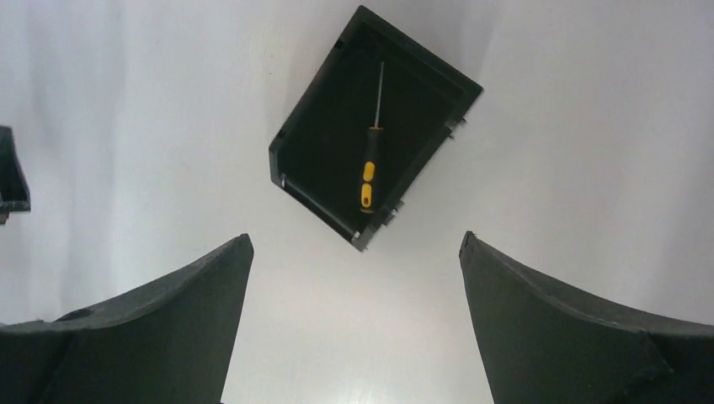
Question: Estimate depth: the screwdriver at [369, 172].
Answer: 0.340 meters

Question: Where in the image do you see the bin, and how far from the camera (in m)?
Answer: [324, 143], 0.358 meters

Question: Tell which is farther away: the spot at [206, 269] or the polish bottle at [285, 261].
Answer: No polish bottle in this image

